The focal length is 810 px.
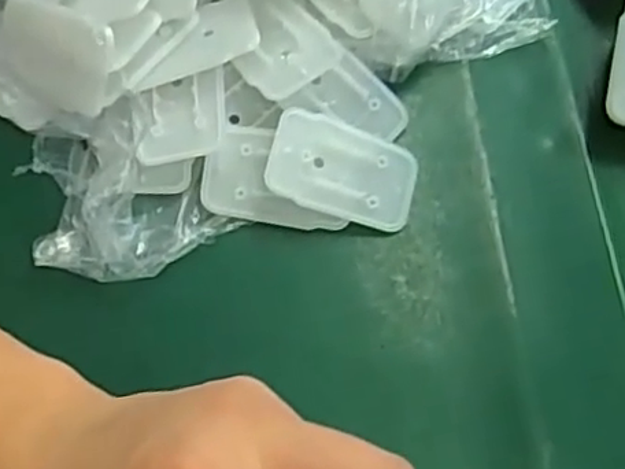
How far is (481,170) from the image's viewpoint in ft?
1.248

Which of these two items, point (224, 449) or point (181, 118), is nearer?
point (224, 449)

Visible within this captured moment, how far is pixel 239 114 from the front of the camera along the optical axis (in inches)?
15.24

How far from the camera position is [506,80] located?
402 mm

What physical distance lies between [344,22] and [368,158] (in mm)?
69

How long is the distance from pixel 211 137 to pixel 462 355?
14.7 cm

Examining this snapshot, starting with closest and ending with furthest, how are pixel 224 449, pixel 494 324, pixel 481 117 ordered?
pixel 224 449
pixel 494 324
pixel 481 117

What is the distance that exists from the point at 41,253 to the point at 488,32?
9.39 inches

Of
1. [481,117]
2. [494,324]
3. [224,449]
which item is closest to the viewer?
[224,449]

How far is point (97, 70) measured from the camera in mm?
347

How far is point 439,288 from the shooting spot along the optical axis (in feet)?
1.197

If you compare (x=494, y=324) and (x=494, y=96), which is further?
(x=494, y=96)

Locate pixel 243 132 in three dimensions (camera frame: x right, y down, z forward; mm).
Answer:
(-32, -48, 379)

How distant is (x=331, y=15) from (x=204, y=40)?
6.2cm

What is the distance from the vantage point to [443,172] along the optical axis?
1.257 ft

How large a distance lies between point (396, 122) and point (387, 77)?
24 mm

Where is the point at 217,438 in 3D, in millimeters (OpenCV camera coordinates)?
(-24, 50, 201)

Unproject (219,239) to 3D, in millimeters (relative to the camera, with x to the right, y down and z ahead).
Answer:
(-42, 2, 367)

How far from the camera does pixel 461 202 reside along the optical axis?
0.377m

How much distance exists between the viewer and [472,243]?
14.55 inches

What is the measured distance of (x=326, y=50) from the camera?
385mm

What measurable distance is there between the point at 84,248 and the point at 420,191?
155mm
